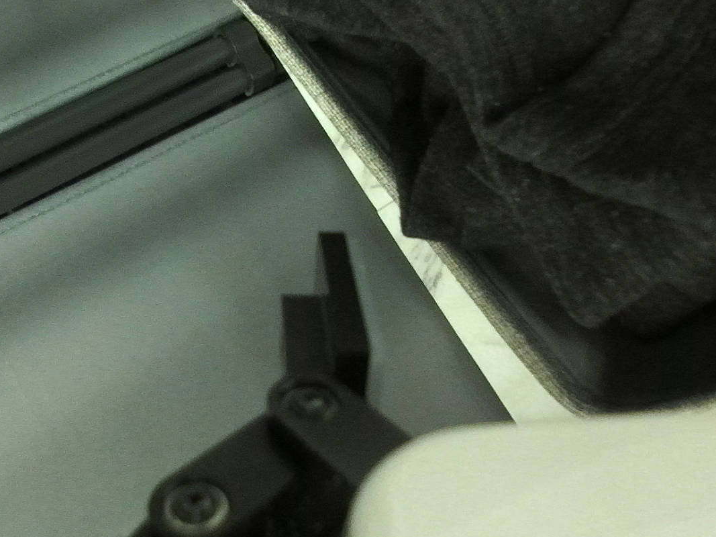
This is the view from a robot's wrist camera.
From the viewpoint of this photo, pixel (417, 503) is 2.8 inches away.
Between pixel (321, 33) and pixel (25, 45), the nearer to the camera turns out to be pixel (321, 33).
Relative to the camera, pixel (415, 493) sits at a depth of 2.8 inches.
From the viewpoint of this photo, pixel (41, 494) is 14.6 inches away.
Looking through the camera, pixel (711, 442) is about 3.1 inches away.
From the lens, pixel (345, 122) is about 11.8 inches away.
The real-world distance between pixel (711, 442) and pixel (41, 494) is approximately 14.7 inches.
